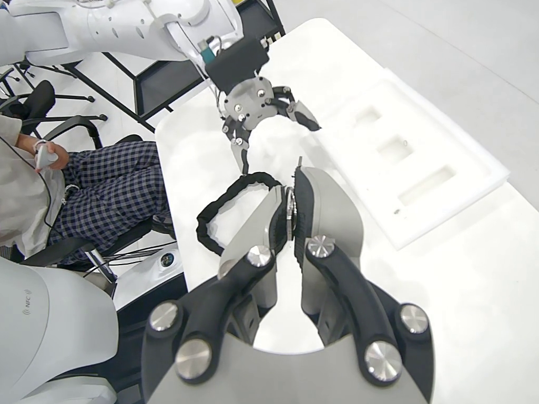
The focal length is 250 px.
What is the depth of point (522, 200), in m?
0.370
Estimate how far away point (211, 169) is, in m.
0.610
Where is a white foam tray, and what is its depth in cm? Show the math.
Location: (411, 166)
Endpoints: (354, 190), (450, 120)
Span in pixels = √((450 − 354)² + (190 − 120)²) = 119 px
Physical span ≈ 20.6 cm
Distance from the camera = focal length × physical span ÷ span in pixels = 250 × 20.6 ÷ 119 = 43.3 cm
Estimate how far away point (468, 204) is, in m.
0.374
